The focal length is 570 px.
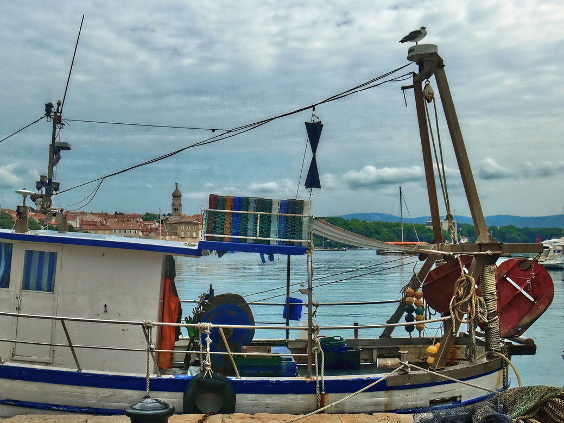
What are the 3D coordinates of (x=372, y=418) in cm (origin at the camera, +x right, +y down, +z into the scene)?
(99, 229, 628)

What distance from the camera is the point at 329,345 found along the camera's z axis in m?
9.20

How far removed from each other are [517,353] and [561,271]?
5760cm

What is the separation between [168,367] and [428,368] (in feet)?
13.1

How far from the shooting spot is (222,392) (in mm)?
6824

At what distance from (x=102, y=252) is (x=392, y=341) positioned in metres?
5.32

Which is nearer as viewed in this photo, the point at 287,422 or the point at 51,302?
the point at 287,422

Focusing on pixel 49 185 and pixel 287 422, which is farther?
pixel 49 185

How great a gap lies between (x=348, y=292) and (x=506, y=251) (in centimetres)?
2927

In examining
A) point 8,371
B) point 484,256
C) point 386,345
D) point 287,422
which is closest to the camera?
point 287,422

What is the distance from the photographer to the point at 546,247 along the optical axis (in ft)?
30.0

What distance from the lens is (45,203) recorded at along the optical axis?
989cm

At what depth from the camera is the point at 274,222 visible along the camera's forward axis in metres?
7.37

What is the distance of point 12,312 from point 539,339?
19.2 meters

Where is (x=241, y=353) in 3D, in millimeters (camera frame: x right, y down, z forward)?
(-568, 1973, 7775)

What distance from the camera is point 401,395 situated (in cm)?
746

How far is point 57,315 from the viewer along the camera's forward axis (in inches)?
296

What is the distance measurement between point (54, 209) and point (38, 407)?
401cm

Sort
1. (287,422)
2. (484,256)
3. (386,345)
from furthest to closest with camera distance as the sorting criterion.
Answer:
(386,345)
(484,256)
(287,422)

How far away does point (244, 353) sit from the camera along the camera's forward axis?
7940 mm

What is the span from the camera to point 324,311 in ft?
101

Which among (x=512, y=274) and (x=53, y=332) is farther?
(x=512, y=274)

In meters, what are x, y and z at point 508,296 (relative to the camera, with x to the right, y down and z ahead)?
(3.59, 1.37, 9.42)
